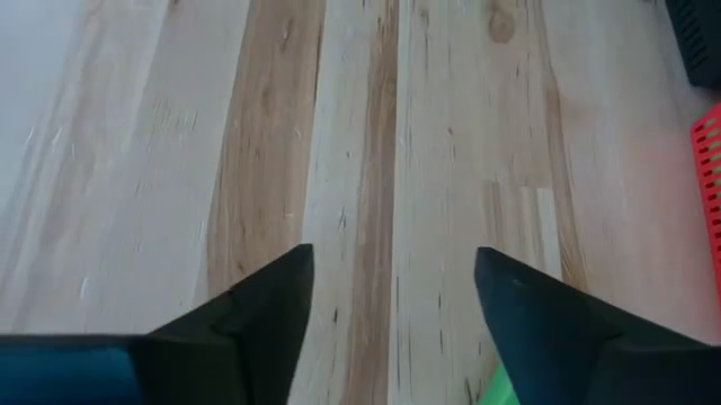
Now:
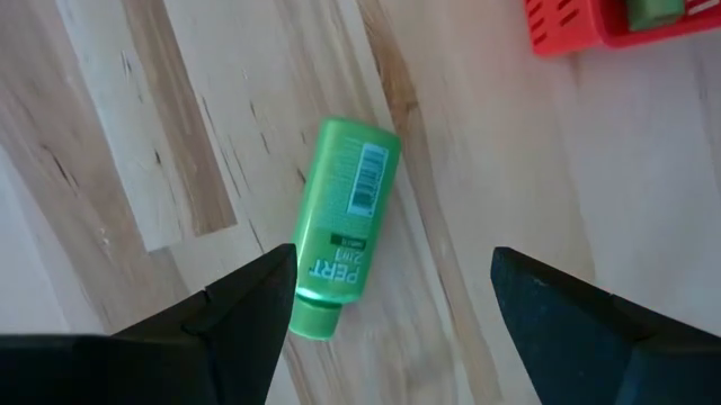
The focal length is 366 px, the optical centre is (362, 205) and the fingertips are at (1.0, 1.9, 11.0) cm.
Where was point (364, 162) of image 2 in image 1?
out of view
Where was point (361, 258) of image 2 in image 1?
out of view
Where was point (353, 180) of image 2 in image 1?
out of view
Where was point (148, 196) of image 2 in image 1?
[311, 351]
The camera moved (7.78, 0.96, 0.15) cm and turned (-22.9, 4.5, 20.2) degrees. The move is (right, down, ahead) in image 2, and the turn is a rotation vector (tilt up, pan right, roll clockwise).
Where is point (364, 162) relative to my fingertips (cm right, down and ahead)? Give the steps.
Same point in image 1: out of view, so can't triangulate
Depth by eye ≈ 16.1 cm
Right of the camera = (x - centre x) · depth / focal length = (364 - 362) · 16.1 / 366 = 0.1 cm
Down from the camera = (y - centre y) · depth / focal length = (162 - 205) · 16.1 / 366 = -1.9 cm
From the fingertips = (right, down, depth) - fingertips = (0.1, -1.9, 16.1) - (1.0, 1.9, 11.0) = (-0.9, -3.8, 5.1) cm
Between the fingers? no
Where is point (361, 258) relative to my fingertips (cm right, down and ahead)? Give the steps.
Same point in image 1: out of view, so can't triangulate
Depth by eye ≈ 16.5 cm
Right of the camera = (x - centre x) · depth / focal length = (361 - 362) · 16.5 / 366 = 0.0 cm
Down from the camera = (y - centre y) · depth / focal length = (258 - 205) · 16.5 / 366 = 2.4 cm
From the fingertips = (right, down, depth) - fingertips = (0.0, 2.4, 16.5) - (1.0, 1.9, 11.0) = (-1.0, 0.5, 5.5) cm
Between the fingers? no
